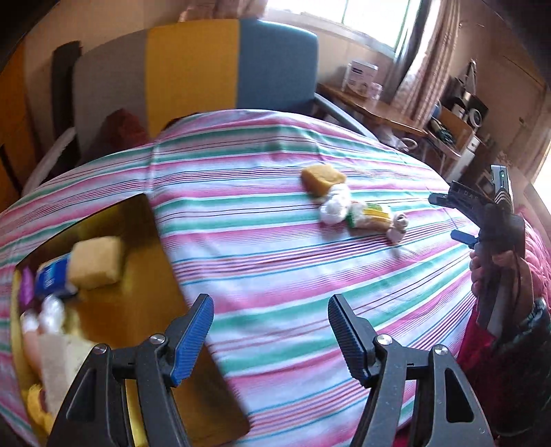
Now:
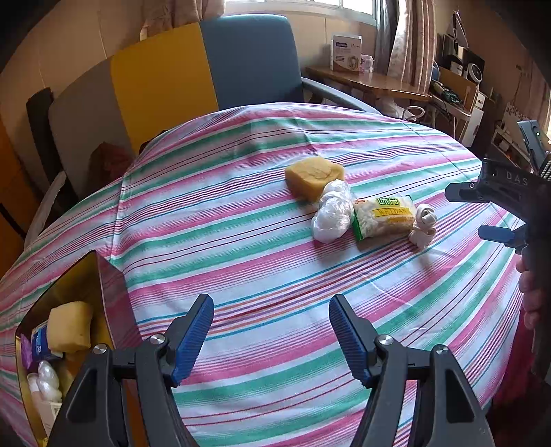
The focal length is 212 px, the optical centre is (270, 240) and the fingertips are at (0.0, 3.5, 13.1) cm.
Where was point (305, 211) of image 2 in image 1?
[314, 202]
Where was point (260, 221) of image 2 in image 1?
[281, 202]
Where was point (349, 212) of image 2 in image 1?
[347, 207]
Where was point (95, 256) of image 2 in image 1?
[140, 200]
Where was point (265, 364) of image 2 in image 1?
[284, 300]
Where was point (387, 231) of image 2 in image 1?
[371, 226]
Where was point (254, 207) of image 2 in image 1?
[276, 191]
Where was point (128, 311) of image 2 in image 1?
[163, 252]
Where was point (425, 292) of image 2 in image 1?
[395, 272]
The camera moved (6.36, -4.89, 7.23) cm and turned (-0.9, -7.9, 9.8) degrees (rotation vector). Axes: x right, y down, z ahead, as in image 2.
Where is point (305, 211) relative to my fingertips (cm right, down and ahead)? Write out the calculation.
Same point in image 1: (314, 202)
Lens distortion: small
With the camera's turn undone = (314, 202) rotated by (0.9, 7.9, -9.8) degrees = (338, 187)
Disparity in x = 338 - 305 = 33 px
Pixels from centre = 338 - 270 = 68 px
Depth = (focal length * move right - pixels from centre * move ahead) / disparity = (212 * 6.36 - 68 * 7.23) / 33 = (1348.32 - 491.64) / 33 = 856.68 / 33 = 26.0 cm
Right of the camera = (x - centre x) * depth / focal length = (305 - 270) * 26.0 / 212 = 4.3 cm
Down from the camera = (y - centre y) * depth / focal length = (211 - 240) * 26.0 / 212 = -3.6 cm
Offset = (right, down, depth) - fingertips = (4.3, -3.6, 26.0) - (0.0, 3.5, 13.1) = (4.3, -7.1, 12.9) cm
Between the fingers? no
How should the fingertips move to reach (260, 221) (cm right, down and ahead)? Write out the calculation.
Same point in image 1: (281, 202)
Lens distortion: small
With the camera's turn undone = (281, 202) rotated by (0.9, 7.9, -9.8) degrees = (304, 194)
Disparity in x = 304 - 260 = 44 px
Pixels from centre = 304 - 270 = 34 px
Depth = (focal length * move right - pixels from centre * move ahead) / disparity = (212 * 6.36 - 34 * 7.23) / 44 = (1348.32 - 245.82) / 44 = 1102.5 / 44 = 25.1 cm
Right of the camera = (x - centre x) * depth / focal length = (260 - 270) * 25.1 / 212 = -1.2 cm
Down from the camera = (y - centre y) * depth / focal length = (221 - 240) * 25.1 / 212 = -2.2 cm
Offset = (right, down, depth) - fingertips = (-1.2, -2.2, 25.1) - (0.0, 3.5, 13.1) = (-1.2, -5.7, 12.0) cm
Between the fingers? no
